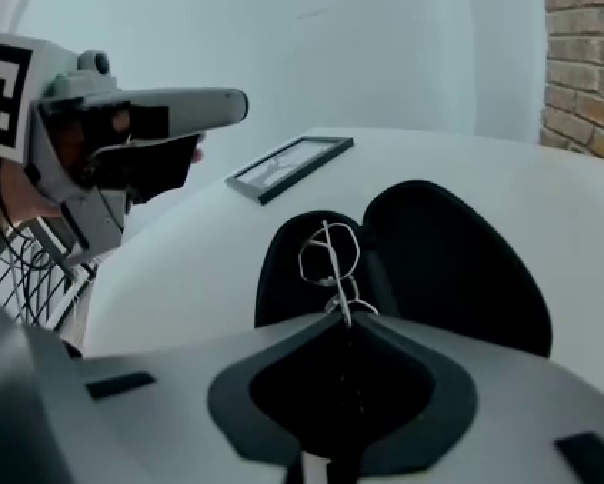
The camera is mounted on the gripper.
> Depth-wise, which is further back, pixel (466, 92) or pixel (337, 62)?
Probably pixel (337, 62).
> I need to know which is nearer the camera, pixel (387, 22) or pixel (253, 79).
That would be pixel (387, 22).
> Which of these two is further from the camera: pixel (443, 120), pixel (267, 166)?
I'd go with pixel (443, 120).
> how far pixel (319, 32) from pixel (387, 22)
Approximately 191 mm.
